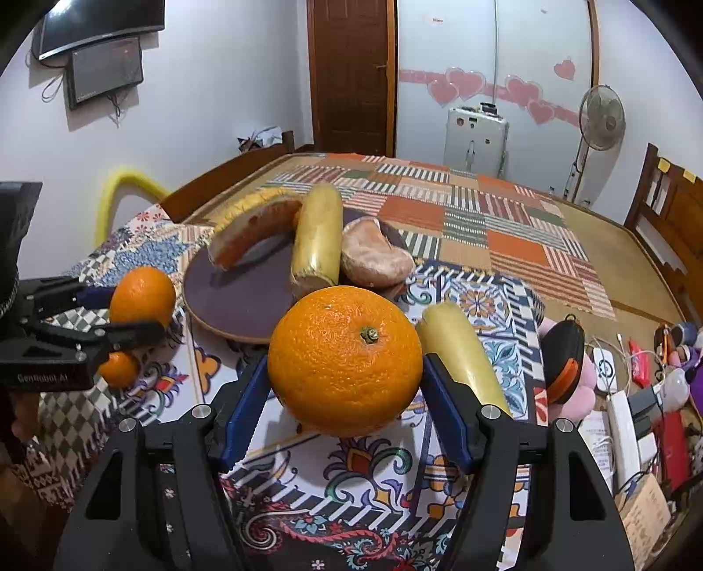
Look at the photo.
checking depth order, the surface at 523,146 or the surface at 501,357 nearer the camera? the surface at 501,357
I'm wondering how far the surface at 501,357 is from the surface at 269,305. ~17.5 centimetres
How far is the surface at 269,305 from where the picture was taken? ~20.0 centimetres
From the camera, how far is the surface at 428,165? ~108.4 centimetres
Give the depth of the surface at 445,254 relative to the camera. ~57.6 centimetres
